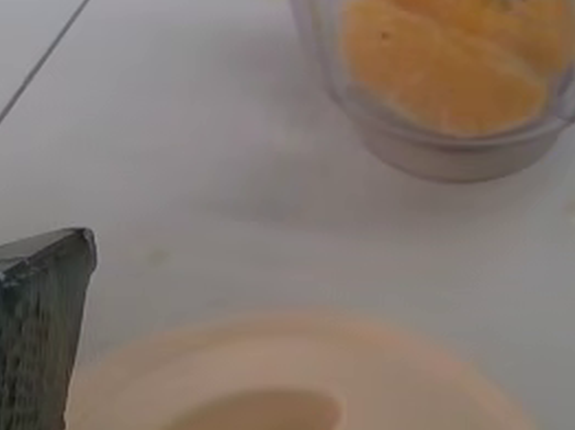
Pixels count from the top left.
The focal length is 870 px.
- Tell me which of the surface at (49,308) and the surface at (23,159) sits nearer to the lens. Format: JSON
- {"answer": "surface at (49,308)"}
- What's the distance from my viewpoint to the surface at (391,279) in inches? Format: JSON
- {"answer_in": 9.7}
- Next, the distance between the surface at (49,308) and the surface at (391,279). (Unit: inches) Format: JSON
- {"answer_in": 6.7}
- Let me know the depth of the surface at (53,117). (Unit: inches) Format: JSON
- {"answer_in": 12.0}
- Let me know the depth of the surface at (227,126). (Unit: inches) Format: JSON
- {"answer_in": 11.6}
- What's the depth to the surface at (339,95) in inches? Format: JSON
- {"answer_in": 10.0}
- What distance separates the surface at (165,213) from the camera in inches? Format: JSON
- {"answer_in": 10.7}
